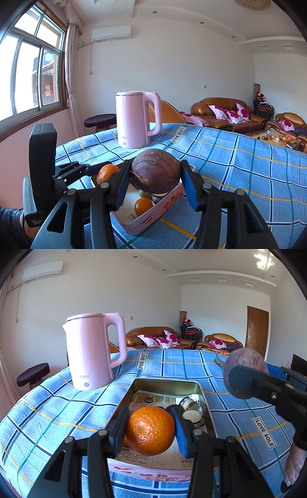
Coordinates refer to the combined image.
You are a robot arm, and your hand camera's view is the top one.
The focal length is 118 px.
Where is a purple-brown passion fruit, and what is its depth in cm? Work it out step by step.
Pixel: (156, 170)
Opposite edges: (130, 167), (180, 175)
Size in pixels = √((180 − 130)² + (175 − 167)²) = 51 px
Real size ≈ 4.5 cm
Distance from the camera = focal length × real size / size in pixels = 118 × 4.5 / 51 = 10.4 cm
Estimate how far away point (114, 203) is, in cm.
6.0
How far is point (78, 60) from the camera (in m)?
1.709
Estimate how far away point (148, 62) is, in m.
2.092
